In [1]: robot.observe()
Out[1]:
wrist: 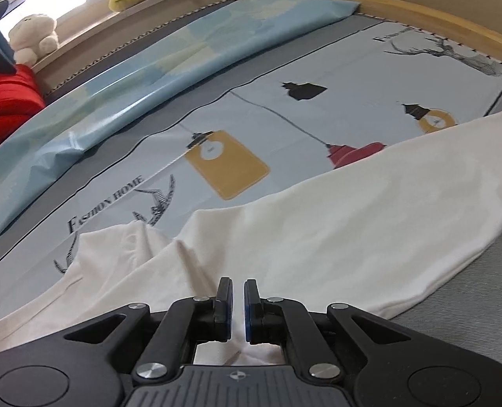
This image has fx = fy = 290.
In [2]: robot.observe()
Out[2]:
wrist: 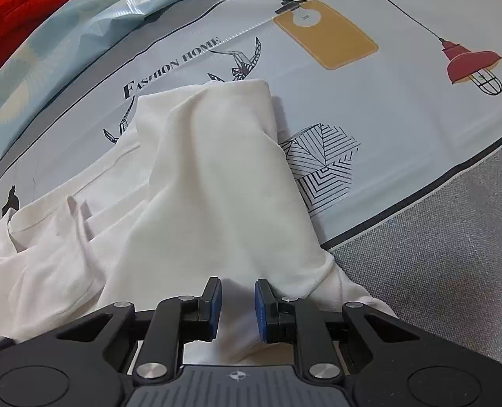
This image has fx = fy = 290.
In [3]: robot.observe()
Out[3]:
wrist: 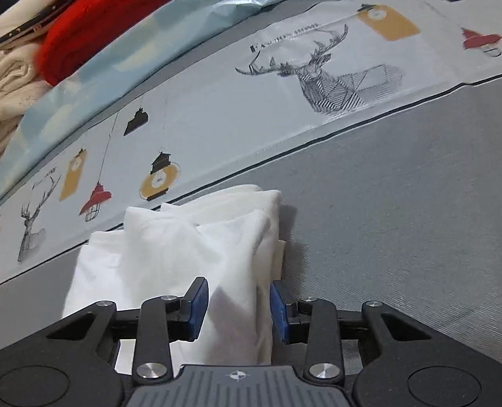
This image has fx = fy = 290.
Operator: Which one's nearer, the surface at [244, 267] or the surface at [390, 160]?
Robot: The surface at [244, 267], it seems.
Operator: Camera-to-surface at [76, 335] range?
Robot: Looks like 2.7 inches.
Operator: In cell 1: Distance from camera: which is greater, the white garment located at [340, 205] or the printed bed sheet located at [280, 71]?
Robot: It's the printed bed sheet.
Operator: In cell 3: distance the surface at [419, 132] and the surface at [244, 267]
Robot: 8.5 inches
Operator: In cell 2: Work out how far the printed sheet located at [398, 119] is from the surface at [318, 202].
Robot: About 3.5 inches.
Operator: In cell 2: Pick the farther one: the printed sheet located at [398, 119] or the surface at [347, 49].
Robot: The surface at [347, 49].
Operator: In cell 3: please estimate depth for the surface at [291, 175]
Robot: The surface at [291, 175] sits about 11.2 inches away.
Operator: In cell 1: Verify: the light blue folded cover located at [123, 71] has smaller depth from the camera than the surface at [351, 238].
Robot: no
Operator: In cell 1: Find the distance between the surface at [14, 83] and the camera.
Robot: About 21.4 inches from the camera.
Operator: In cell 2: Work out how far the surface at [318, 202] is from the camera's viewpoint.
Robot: It's roughly 7.3 inches from the lens.
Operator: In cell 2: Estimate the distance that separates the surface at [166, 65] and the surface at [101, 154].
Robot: Approximately 4.9 inches.
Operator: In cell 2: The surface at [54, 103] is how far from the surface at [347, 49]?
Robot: They're about 16.9 inches apart.
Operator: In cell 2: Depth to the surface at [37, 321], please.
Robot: The depth is 6.7 inches.
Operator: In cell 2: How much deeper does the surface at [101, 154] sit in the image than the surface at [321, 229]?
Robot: Approximately 3.8 inches.
